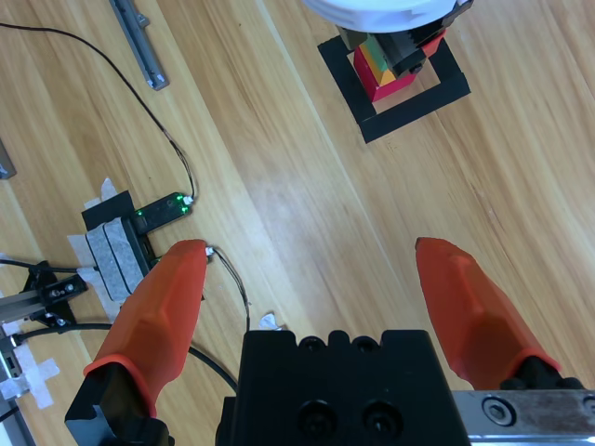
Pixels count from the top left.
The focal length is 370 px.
In this image, the depth of the metal rail at (140, 42) is roughly 34 cm.
In this image, the depth of the green light at (163, 212) is roughly 35 cm.
In this image, the depth of pixel (428, 80) is roughly 33 cm.
In this image, the depth of pixel (476, 106) is roughly 32 cm.
In this image, the depth of pixel (43, 174) is roughly 37 cm.
